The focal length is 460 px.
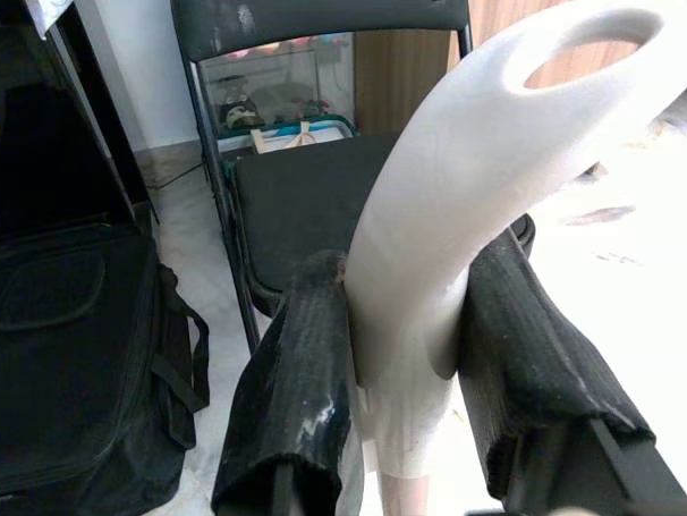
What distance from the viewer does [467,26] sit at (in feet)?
2.396

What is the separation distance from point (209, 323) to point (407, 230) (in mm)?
1047

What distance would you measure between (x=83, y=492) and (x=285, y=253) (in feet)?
1.429

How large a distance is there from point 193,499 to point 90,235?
0.533m

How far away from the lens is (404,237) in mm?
62

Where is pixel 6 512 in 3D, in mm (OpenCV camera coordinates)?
(-446, 336, 615)

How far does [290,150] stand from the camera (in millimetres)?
822

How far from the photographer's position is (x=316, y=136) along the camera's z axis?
109.2 cm

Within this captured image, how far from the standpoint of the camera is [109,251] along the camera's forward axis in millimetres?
880

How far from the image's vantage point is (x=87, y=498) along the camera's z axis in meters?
0.649

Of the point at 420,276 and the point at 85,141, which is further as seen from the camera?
the point at 85,141

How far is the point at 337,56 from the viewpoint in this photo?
1.301 m

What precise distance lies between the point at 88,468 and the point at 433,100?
2.247 feet

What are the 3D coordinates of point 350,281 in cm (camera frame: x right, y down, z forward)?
(0.1, 0.4, 7.3)

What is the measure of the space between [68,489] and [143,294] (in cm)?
31.0

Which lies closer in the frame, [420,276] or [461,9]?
[420,276]

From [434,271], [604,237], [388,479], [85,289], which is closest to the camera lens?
[434,271]

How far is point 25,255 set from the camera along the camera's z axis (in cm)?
87.6

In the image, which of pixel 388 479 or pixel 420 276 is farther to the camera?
pixel 388 479

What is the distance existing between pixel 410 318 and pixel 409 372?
0.014 metres

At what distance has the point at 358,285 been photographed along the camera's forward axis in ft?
0.234

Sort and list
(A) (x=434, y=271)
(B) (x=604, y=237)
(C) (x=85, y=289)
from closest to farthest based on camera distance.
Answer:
(A) (x=434, y=271) → (C) (x=85, y=289) → (B) (x=604, y=237)

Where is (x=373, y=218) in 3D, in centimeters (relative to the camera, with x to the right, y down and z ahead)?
(0.4, -0.6, 6.6)
